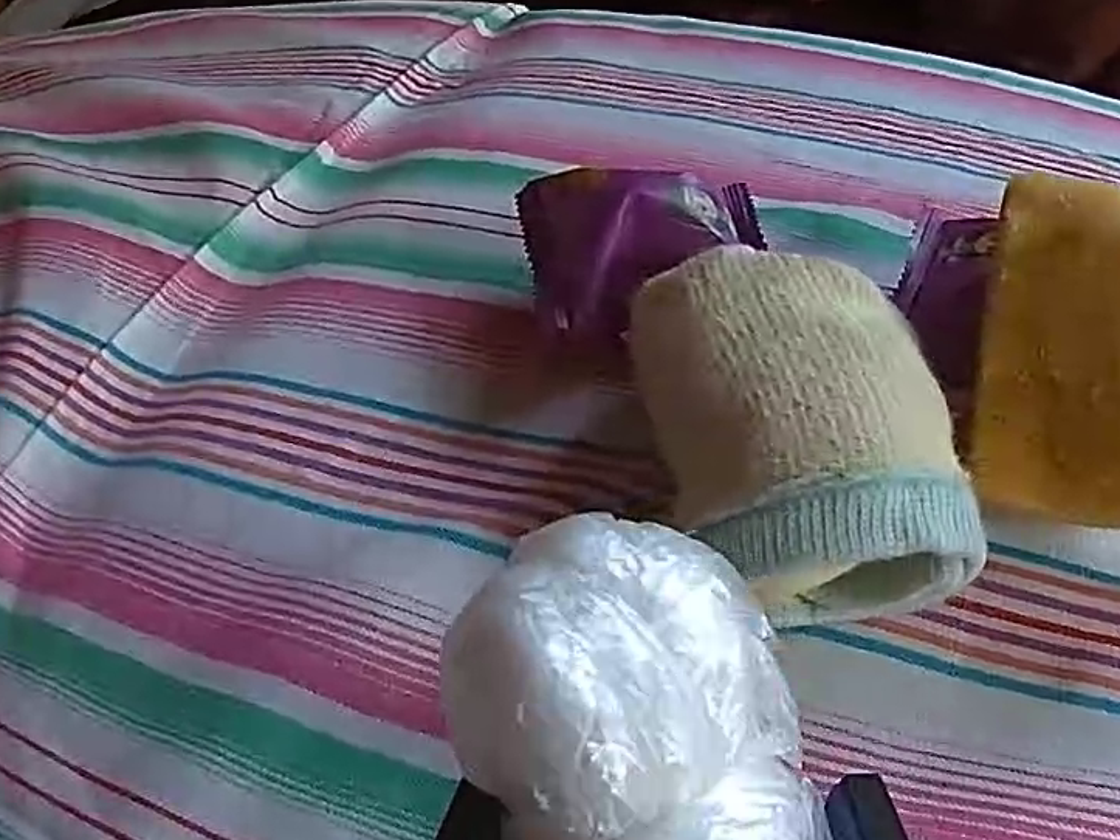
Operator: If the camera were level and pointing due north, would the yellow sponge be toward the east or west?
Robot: east
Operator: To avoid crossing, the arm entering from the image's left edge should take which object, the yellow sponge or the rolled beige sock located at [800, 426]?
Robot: the rolled beige sock
